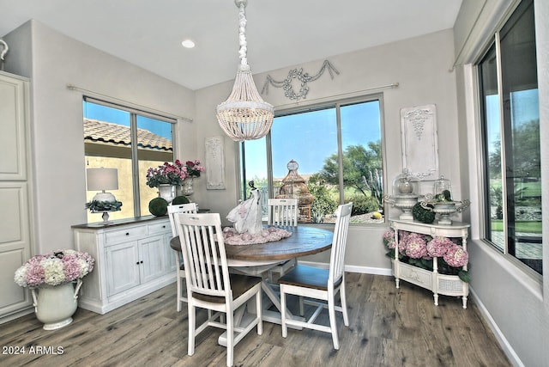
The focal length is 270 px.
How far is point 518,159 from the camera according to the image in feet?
6.10

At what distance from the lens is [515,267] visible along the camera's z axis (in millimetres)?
1858

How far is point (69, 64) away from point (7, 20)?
587 millimetres

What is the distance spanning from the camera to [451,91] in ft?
10.5

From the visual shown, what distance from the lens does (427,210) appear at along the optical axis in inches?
115

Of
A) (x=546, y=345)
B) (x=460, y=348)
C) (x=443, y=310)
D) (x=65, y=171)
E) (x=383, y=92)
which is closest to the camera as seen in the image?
(x=546, y=345)

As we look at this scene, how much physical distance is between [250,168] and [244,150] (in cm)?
33

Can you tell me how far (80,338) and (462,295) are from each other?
342 cm

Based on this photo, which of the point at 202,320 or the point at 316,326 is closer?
the point at 316,326

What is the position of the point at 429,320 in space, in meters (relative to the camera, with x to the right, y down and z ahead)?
(1.35, 1.19, 2.39)

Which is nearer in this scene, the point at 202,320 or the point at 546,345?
the point at 546,345

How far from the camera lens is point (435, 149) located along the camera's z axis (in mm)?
3234

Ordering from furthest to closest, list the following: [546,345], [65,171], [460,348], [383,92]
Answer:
[383,92]
[65,171]
[460,348]
[546,345]

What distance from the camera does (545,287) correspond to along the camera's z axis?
1.37 meters

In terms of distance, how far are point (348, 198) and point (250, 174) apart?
5.46ft

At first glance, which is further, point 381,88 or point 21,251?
point 381,88

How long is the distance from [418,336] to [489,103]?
6.77 ft

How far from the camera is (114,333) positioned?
237 cm

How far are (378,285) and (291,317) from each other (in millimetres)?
1380

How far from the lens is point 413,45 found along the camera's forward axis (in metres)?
3.38

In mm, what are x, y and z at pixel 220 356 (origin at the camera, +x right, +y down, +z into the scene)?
(-397, 1256, 2000)

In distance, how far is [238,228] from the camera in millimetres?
2459

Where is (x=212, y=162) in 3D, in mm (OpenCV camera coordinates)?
(-1076, -371, 4750)
